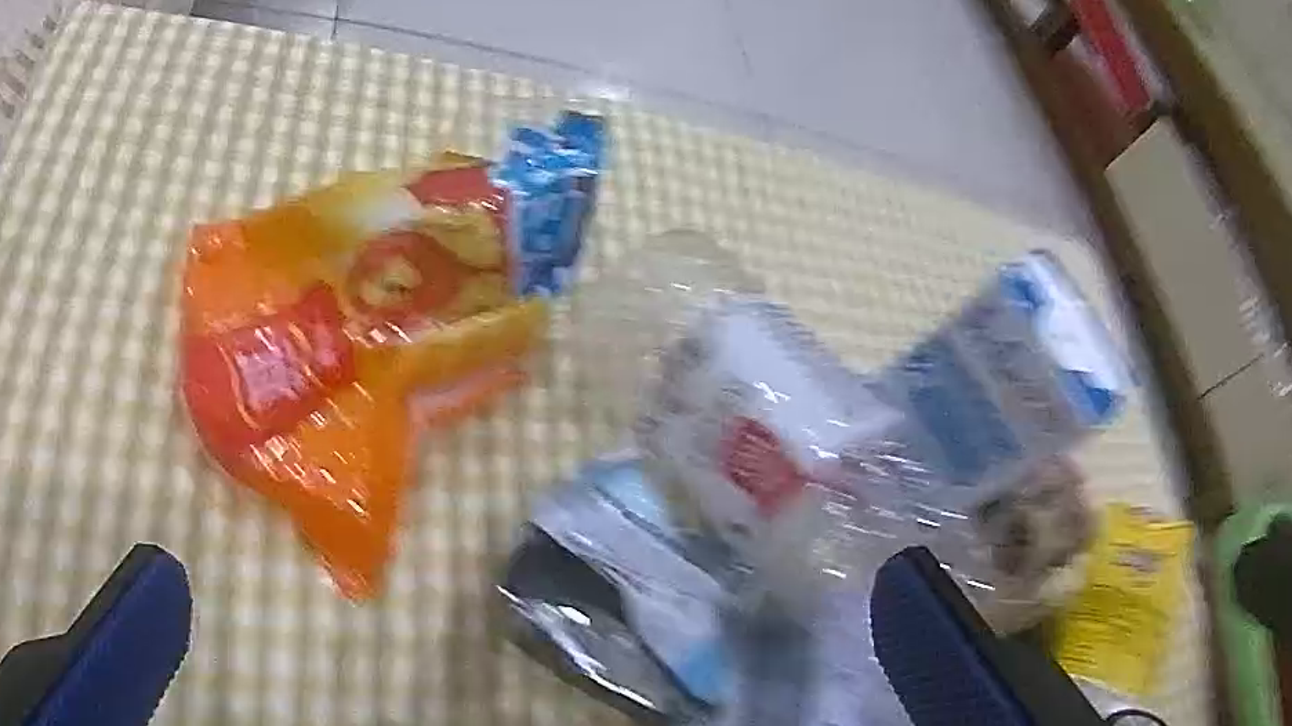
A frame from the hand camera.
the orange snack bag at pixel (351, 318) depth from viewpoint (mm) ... 202
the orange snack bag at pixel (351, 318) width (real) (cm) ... 9.0
